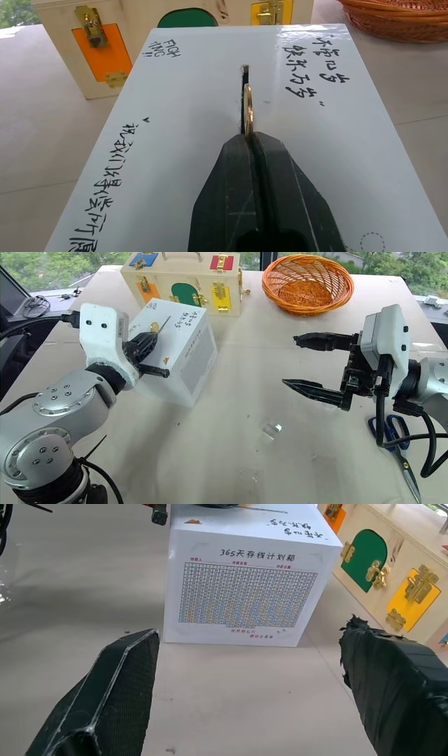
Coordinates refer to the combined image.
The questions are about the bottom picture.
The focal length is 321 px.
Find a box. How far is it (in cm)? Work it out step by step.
Position in the image: (244, 589)
Edge pixels: (168, 562), (331, 571)
Apparent span = √((331 - 168)² + (571 - 562)²) = 163 px
Physical span ≈ 16.1 cm
Depth = focal length · physical span / apparent span = 321 · 16.1 / 163 = 31.7 cm
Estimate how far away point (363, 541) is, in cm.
45.5
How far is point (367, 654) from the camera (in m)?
0.086
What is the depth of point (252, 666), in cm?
35.4
